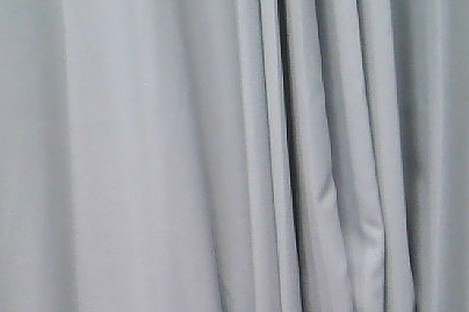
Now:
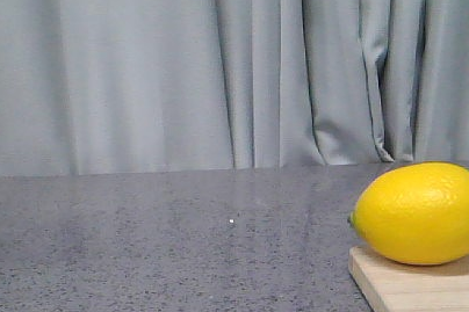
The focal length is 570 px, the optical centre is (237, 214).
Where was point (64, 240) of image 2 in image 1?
out of view
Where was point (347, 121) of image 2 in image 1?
out of view
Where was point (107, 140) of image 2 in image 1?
out of view
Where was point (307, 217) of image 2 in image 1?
out of view
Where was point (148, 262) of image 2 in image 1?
out of view
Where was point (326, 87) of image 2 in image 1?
out of view
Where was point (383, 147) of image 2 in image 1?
out of view
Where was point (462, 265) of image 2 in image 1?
out of view
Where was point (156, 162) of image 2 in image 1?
out of view
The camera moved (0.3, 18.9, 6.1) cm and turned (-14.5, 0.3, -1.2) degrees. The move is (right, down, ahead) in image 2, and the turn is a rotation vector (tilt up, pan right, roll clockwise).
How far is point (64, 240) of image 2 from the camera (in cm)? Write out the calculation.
Same point in image 1: out of view, so can't triangulate
Depth ≈ 48.9 cm
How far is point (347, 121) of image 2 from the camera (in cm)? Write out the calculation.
Same point in image 1: out of view, so can't triangulate
Depth ≈ 71.0 cm
